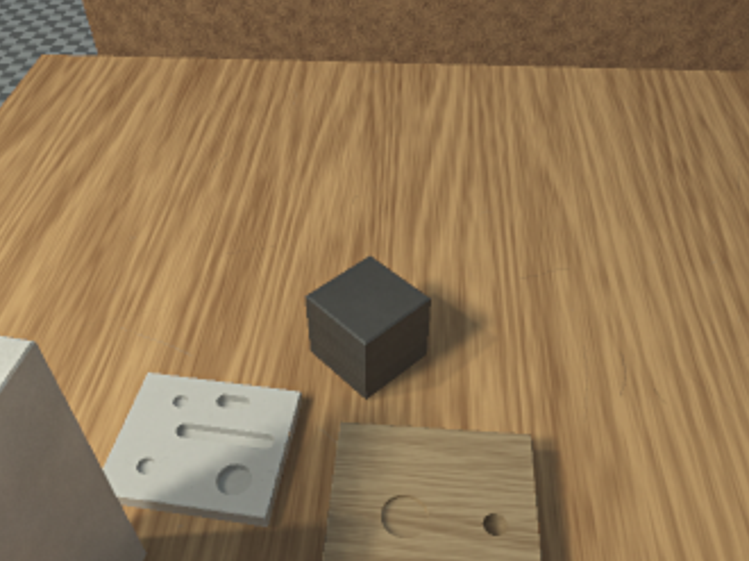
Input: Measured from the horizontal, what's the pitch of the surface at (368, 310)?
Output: 0°.
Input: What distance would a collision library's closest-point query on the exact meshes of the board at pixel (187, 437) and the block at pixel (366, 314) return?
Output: 1 inch.
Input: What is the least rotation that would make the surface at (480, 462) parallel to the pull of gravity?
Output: 90°.
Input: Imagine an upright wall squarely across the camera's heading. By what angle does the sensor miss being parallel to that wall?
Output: 44°.
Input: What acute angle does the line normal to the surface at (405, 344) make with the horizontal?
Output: 0°.
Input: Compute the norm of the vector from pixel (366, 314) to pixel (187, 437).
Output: 4 inches.
